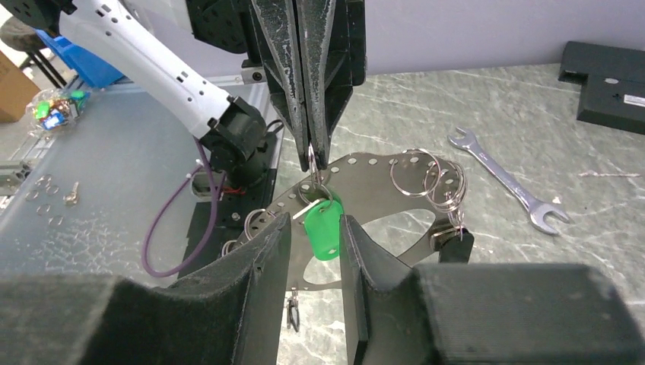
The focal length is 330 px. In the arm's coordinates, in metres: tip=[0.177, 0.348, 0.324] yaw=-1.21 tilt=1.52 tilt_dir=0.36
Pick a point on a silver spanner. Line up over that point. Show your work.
Silver spanner: at (538, 208)
Spot straight below the gripper: (353, 353)
Gap right in the picture ≈ 0.276 m
Gap up in the picture ≈ 0.178 m
Picture right, in the arm's axes = (cos(yaw), sin(yaw)) = (cos(-1.21), sin(-1.21)) = (0.353, -0.936)
Picture up, in the arm's axes = (-sin(yaw), cos(yaw)) = (0.936, 0.353)
Move = gap right × picture right + gap up × picture up = 0.276 × (0.353, -0.936) + 0.178 × (0.936, 0.353) = (0.264, -0.196) m
New position = tip + move = (0.177, 0.348) + (0.264, -0.196) = (0.441, 0.152) m
Length of the move = √(0.264² + (-0.196)²) = 0.329 m
Lined up before the move (within 0.02 m)? 0.329 ≥ 0.02, so no
